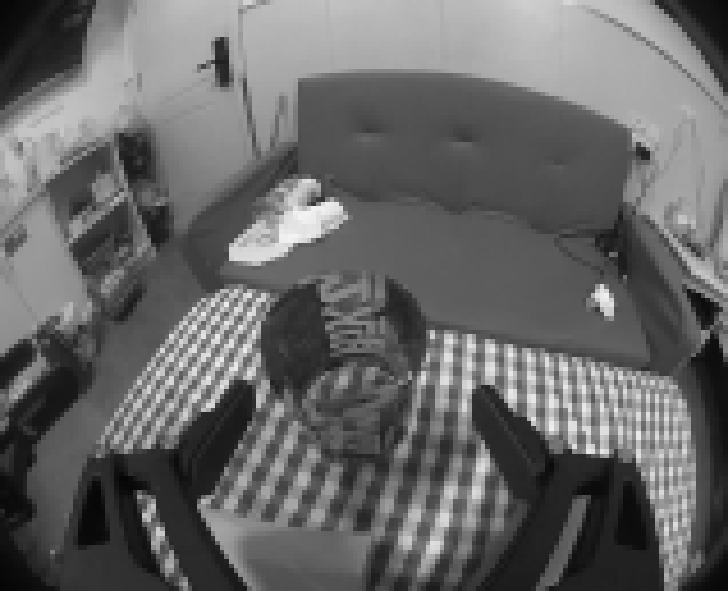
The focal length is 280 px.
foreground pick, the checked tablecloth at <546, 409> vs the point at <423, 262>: The checked tablecloth at <546, 409>
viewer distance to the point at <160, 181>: 1349 mm
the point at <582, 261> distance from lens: 626 mm
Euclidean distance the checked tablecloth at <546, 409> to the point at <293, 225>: 717 mm
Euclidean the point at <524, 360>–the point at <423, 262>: 461 mm
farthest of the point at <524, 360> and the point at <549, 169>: The point at <549, 169>
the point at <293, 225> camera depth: 732 mm
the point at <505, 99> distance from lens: 576 mm
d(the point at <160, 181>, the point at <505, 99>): 1924 mm
